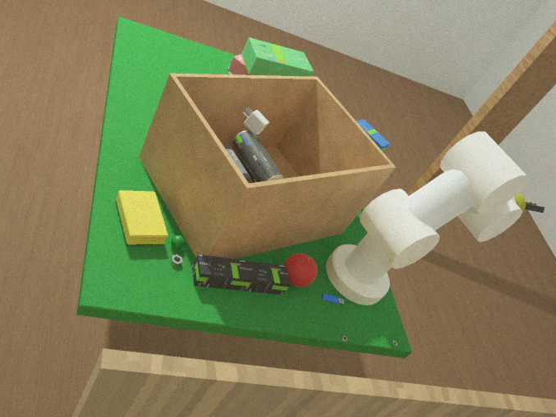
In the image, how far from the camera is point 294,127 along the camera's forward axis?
1339mm

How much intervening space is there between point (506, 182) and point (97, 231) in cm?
74.1

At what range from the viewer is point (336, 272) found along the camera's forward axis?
1.130 meters

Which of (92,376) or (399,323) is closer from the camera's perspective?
(92,376)

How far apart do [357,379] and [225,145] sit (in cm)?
60.9

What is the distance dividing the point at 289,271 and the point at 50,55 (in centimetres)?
210.3

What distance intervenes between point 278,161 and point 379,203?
37.2 cm

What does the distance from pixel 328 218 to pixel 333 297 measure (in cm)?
17.0

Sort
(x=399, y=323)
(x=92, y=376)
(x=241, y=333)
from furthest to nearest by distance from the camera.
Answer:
(x=399, y=323)
(x=241, y=333)
(x=92, y=376)

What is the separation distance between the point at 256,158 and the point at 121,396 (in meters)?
0.643

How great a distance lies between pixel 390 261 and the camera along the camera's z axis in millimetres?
1052

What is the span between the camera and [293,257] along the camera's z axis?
107.2cm

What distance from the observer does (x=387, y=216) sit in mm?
1046

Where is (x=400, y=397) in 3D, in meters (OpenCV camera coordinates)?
(0.137, 0.212, 0.614)

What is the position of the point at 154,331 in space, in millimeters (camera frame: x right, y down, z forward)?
(-424, 422, 1836)

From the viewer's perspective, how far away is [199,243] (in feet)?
3.322

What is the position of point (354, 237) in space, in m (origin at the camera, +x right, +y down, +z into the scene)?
(0.181, 0.069, 1.290)

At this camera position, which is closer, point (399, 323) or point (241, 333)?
point (241, 333)

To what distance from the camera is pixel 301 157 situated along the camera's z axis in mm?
1336

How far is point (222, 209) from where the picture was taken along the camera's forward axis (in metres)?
0.944

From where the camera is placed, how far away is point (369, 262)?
1101 mm

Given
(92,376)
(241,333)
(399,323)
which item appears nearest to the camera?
(92,376)
